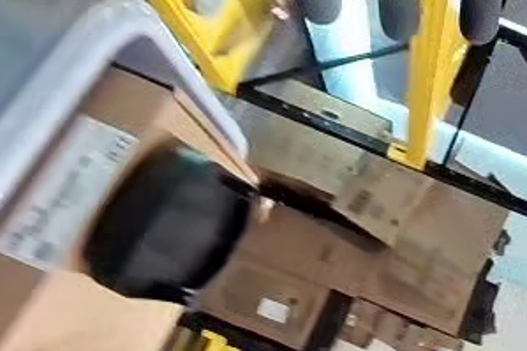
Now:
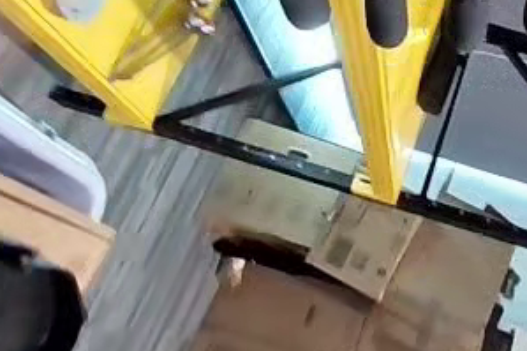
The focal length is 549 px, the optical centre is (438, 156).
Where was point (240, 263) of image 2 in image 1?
[269, 203]
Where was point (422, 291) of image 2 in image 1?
[426, 241]
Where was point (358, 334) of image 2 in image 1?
[366, 272]
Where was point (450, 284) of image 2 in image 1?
[450, 238]
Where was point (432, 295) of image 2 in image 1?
[434, 245]
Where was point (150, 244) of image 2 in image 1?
hidden
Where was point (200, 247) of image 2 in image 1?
hidden
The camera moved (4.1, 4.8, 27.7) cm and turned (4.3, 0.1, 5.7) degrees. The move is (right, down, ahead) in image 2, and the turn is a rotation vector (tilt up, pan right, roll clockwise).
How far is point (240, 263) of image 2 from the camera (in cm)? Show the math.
Same point in image 1: (269, 203)
Lens distortion: small
Corrected for the turn = (269, 203) rotated by (-4.3, -0.1, -5.7) degrees = (274, 262)
Parallax in x = 274 - 240 = 34 px
Pixels from centre = 274 - 438 = -164 px
Depth = (focal length × move right - pixels from centre × move ahead) / parallax = (549 × 4.1 - (-164) × 27.7) / 34 = (2250.9 - (-4542.8)) / 34 = 6793.7 / 34 = 199.8 cm
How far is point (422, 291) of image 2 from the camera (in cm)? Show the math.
Same point in image 1: (426, 241)
Lens distortion: small
Corrected for the turn = (426, 241) rotated by (-4.3, -0.1, -5.7) degrees = (436, 285)
Parallax in x = 436 - 422 = 14 px
Pixels from centre = 436 - 438 = -2 px
Depth = (focal length × move right - pixels from centre × move ahead) / parallax = (549 × 4.1 - (-2) × 27.7) / 14 = (2250.9 - (-55.4)) / 14 = 2306.3 / 14 = 164.7 cm
